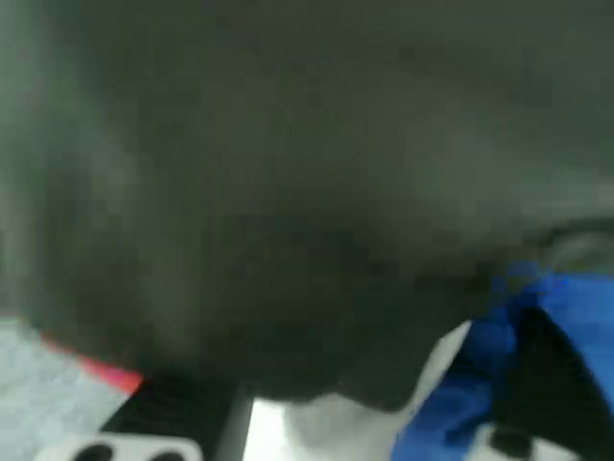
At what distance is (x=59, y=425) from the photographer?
0.186 m

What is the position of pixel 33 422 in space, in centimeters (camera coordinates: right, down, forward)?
(-11.7, 8.2, 18.6)

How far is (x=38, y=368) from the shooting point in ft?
0.585

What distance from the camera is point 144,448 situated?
7.6 centimetres

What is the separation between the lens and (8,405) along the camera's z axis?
18.5cm

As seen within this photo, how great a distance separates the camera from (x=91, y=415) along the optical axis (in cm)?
18.3

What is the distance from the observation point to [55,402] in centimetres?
18.3

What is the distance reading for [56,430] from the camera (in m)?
0.186

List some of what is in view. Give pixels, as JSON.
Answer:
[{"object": "olive shirt", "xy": [308, 174]}]

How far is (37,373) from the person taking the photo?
0.588 ft
